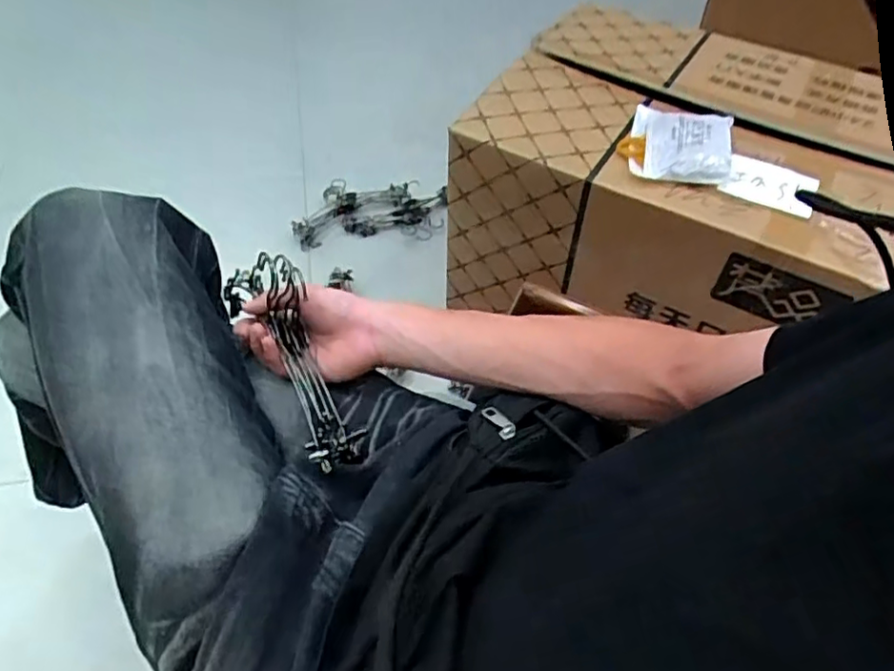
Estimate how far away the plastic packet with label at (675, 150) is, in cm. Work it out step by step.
Edge pixels: (619, 144), (731, 160)
True span: about 16.2 cm
Span in the image = sqrt((731 - 619)^2 + (160 - 144)^2) = 113 px
Focal length: about 630 px
Distance = focal length * true span / span in the image = 630 * 16.2 / 113 = 90.3 cm
